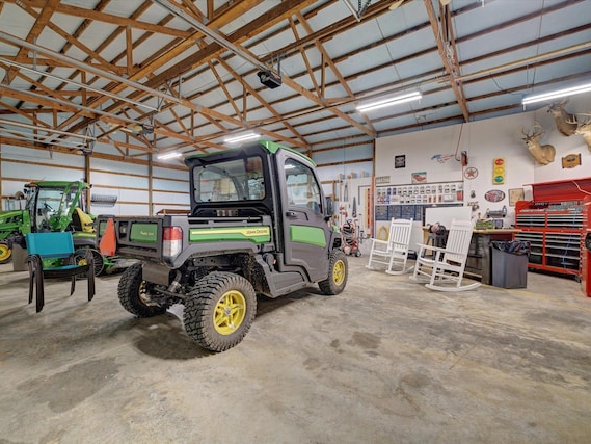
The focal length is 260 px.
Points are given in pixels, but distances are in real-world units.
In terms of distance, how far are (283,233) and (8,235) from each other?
757cm

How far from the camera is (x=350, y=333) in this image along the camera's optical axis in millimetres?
2577

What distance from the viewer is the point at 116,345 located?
221 cm

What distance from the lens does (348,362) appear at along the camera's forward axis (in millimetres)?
2030

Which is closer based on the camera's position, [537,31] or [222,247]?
[222,247]

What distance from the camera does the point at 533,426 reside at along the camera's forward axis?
1.43 m

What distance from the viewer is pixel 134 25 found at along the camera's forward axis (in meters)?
4.03

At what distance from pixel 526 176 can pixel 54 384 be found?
8.94 m

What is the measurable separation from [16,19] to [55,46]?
1.19 m

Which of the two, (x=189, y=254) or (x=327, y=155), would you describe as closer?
(x=189, y=254)

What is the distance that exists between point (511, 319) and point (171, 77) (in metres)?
7.05

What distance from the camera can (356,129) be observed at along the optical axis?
31.1 feet

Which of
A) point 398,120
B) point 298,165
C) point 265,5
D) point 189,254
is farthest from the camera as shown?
point 398,120

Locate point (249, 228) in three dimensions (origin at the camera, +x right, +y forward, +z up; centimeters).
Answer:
(-44, 248, -6)

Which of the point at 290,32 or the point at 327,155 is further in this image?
the point at 327,155

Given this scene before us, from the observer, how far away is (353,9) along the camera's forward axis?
317cm

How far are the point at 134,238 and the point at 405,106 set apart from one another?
8083 millimetres

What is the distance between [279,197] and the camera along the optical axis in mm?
2761

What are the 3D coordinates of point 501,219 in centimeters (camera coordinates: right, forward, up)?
(517, 683, 6)

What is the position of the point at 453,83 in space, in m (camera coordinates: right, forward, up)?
(3.30, 5.64, 2.91)

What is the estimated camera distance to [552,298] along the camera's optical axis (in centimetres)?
388

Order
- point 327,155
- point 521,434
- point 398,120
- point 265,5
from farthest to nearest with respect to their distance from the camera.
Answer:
1. point 327,155
2. point 398,120
3. point 265,5
4. point 521,434

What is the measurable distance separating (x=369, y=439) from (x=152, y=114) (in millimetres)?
8894
